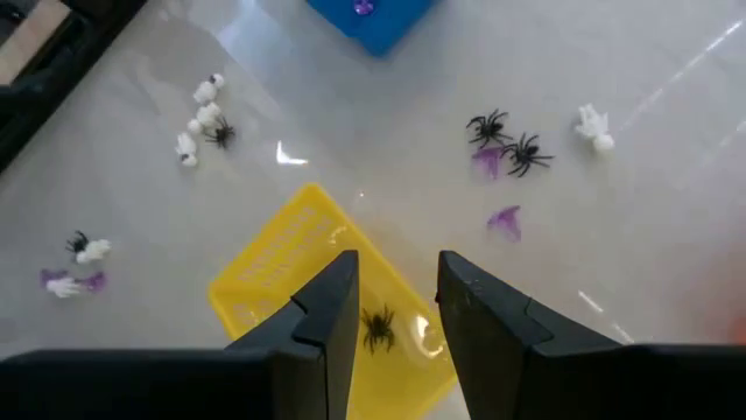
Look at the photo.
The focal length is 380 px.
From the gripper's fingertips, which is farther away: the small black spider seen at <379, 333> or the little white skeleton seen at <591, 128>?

the little white skeleton

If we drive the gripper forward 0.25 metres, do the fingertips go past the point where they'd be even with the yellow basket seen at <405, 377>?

yes

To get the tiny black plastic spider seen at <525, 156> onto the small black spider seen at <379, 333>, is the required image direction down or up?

down

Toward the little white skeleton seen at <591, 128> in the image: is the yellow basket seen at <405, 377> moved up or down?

up

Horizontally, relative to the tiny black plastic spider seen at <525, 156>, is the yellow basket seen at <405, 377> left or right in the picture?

left

